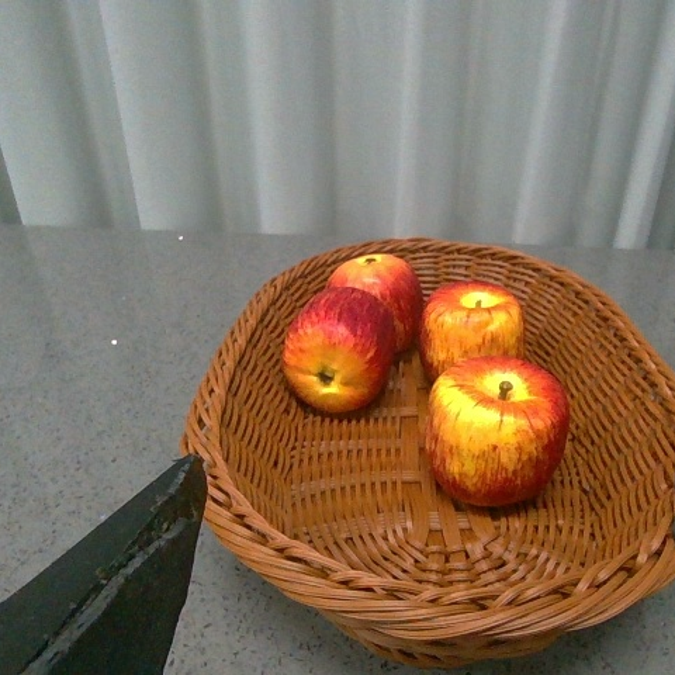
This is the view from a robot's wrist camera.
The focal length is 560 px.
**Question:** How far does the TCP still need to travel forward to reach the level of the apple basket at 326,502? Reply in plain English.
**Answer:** Looking down the gripper's axis, the fingertips are behind the apple basket at 326,502 by 12.5 centimeters.

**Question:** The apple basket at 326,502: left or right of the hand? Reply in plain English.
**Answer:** From the hand's current position, the apple basket at 326,502 is to the left.

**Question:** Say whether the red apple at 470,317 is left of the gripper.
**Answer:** No

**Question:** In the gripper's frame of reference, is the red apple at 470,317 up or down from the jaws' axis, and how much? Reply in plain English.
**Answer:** The up/down move of the end effector in its own frame that lines it up with the red apple at 470,317 is 8.2 centimeters down.

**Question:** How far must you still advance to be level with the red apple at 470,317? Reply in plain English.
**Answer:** The remaining forward travel before the fingers are even with the red apple at 470,317 is 21.9 centimeters.

